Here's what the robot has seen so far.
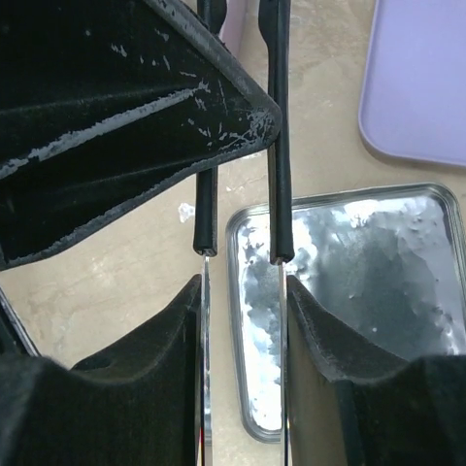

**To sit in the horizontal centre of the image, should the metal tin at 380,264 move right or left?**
Left

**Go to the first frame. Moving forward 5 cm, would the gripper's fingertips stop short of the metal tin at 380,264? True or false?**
True

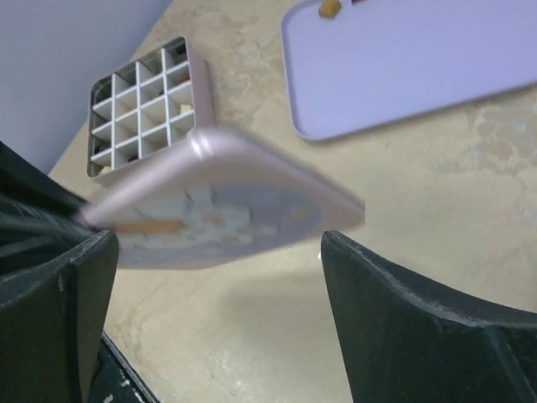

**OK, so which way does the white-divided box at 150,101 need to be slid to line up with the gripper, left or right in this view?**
Right

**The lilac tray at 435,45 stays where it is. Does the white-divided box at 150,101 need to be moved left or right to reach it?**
Right

